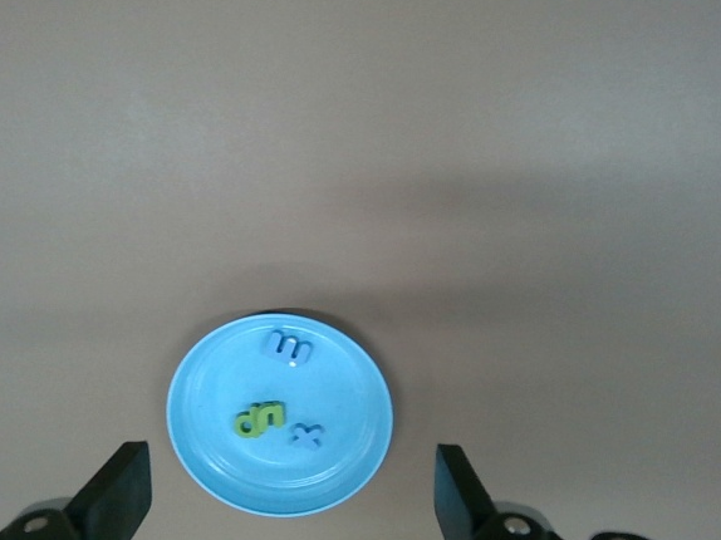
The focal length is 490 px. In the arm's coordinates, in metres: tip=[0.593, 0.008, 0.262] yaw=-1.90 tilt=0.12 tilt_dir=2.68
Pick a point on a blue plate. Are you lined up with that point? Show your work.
Blue plate: at (281, 405)
Spot straight below the gripper: (315, 296)
Offset right in the picture ≈ -0.033 m
Offset up in the picture ≈ -0.100 m
Picture right, in the arm's axes = (cos(yaw), sin(yaw)) = (cos(-1.90), sin(-1.90)) = (-0.323, -0.946)
Picture up, in the arm's axes = (-sin(yaw), cos(yaw)) = (0.946, -0.323)
Move = offset right · picture right + offset up · picture up = -0.033 · (-0.323, -0.946) + (-0.100) · (0.946, -0.323) = (-0.084, 0.064) m
Target = tip + move = (0.593, 0.008) + (-0.084, 0.064) = (0.509, 0.072) m
Length of the move = √((-0.084)² + 0.064²) = 0.106 m
Lined up (within 0.02 m)? 0.106 ≥ 0.02, so no
